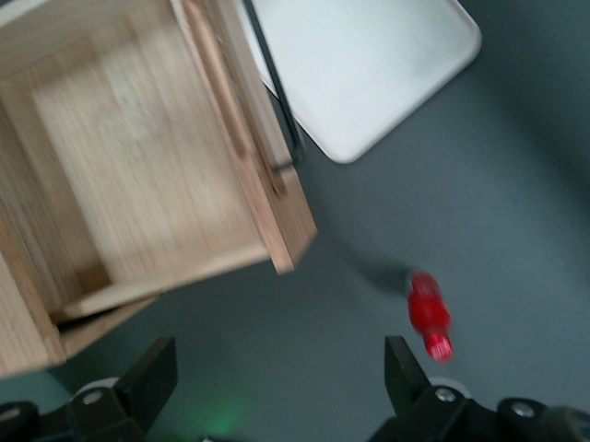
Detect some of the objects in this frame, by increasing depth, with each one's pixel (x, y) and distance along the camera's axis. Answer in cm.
1. wooden drawer box: [141, 141], 34.3 cm
2. red bottle: [430, 316], 44.6 cm
3. white tray: [350, 71], 52.4 cm

